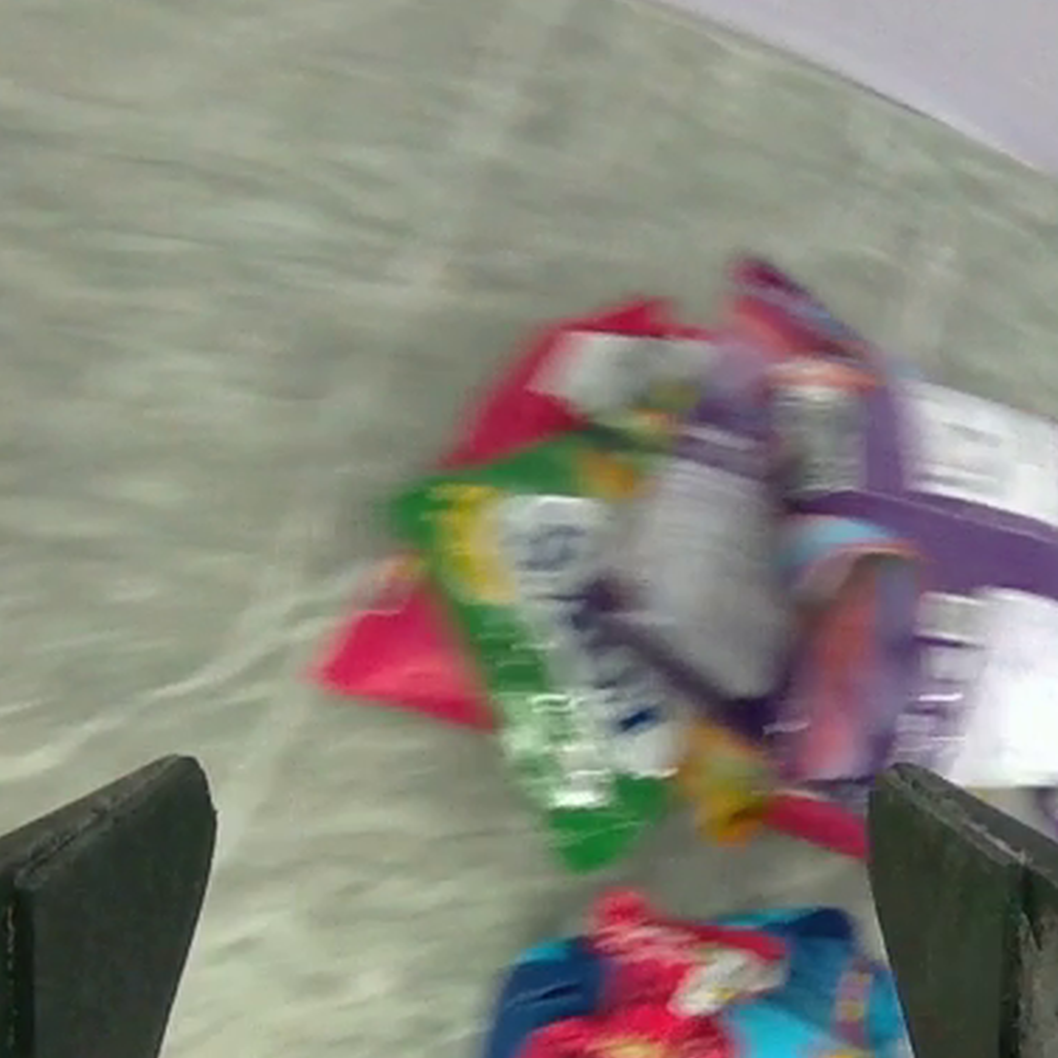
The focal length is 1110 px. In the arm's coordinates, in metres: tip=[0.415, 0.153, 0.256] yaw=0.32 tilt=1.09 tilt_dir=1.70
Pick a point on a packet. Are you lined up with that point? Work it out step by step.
Packet: pixel (507, 536)
Spot straight below the gripper: (323, 812)
Gap right in the image: about 0.048 m
Gap up in the image: about 0.086 m
Image right, in the arm's axes = (cos(yaw), sin(yaw)) = (cos(0.32), sin(0.32)) = (0.949, 0.315)
Image up, in the arm's axes = (-sin(yaw), cos(yaw)) = (-0.315, 0.949)
Move = gap right * image right + gap up * image up = 0.048 * (0.949, 0.315) + 0.086 * (-0.315, 0.949) = (0.018, 0.097) m
New position = tip + move = (0.415, 0.153) + (0.018, 0.097) = (0.433, 0.250) m
Distance to move = sqrt(0.018^2 + 0.097^2) = 0.099 m
Lined up (within 0.02 m)? 0.099 >= 0.02, so no
